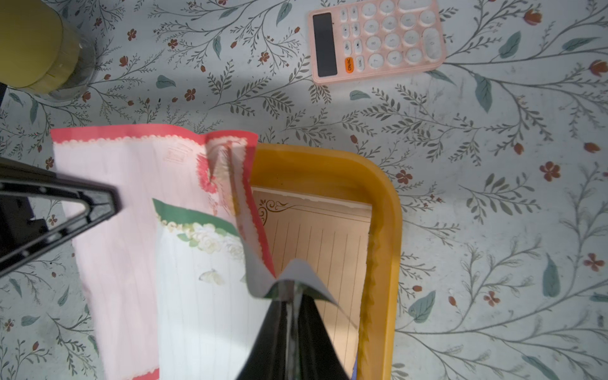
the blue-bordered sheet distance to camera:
No blue-bordered sheet in view.
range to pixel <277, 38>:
27.3cm.
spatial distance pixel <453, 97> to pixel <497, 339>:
22.3cm.
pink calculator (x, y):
<378, 40>
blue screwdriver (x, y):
Not visible.
